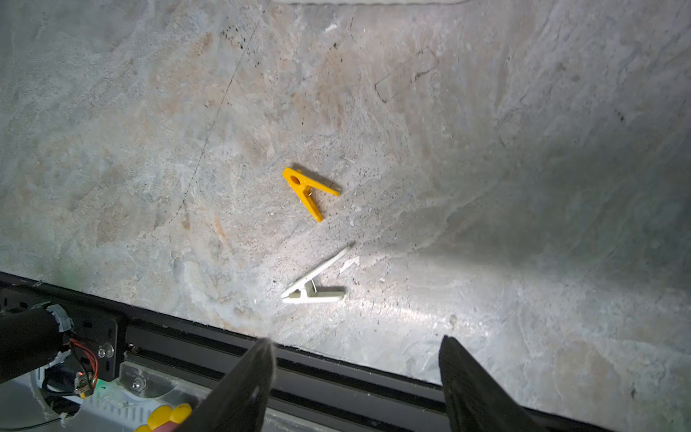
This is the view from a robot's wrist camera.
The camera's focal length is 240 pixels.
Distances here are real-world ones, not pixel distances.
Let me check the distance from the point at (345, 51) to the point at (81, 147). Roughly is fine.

roughly 0.34 meters

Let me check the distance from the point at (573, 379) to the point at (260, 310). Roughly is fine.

roughly 0.27 meters

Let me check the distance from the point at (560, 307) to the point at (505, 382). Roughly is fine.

roughly 0.07 meters

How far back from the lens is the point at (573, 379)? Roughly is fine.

roughly 0.19 meters

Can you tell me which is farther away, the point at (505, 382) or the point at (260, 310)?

the point at (260, 310)

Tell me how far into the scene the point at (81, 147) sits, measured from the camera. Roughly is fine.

roughly 0.29 meters

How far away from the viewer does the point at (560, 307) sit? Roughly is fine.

roughly 0.19 meters

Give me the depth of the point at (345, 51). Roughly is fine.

roughly 0.22 meters

